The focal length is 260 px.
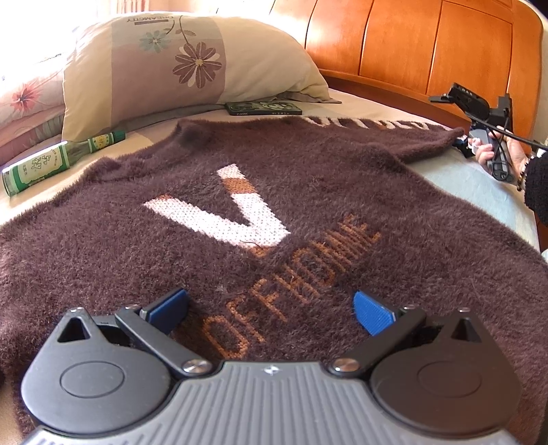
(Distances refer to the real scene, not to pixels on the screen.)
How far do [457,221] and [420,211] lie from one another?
1.86 inches

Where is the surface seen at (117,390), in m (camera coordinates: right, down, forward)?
(-0.037, 0.038, 0.044)

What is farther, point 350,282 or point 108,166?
point 108,166

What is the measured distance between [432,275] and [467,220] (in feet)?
0.376

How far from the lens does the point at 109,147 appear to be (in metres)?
0.352

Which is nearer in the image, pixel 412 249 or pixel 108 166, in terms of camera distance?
pixel 412 249

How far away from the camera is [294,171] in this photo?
0.857 feet

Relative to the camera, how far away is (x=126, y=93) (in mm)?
358

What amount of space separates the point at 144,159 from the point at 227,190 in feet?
0.446

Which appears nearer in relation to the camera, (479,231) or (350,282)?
(350,282)

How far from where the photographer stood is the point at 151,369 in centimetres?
5.5

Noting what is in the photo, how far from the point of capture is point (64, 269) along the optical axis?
0.147 m

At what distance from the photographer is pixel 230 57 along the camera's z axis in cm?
44.7

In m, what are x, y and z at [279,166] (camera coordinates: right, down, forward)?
(0.009, -0.070, 0.269)

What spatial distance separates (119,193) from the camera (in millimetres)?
226

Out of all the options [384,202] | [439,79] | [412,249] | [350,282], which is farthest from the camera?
[439,79]

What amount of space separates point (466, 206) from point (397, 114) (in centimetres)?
49.6

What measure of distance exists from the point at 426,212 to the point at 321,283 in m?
0.153

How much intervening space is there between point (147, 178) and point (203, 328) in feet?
0.614

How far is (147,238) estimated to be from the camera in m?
0.181

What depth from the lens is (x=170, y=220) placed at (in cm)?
19.9

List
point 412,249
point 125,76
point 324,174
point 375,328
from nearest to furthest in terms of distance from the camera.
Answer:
point 375,328 < point 412,249 < point 324,174 < point 125,76

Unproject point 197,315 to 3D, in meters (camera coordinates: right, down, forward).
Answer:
(-0.041, 0.047, 0.134)
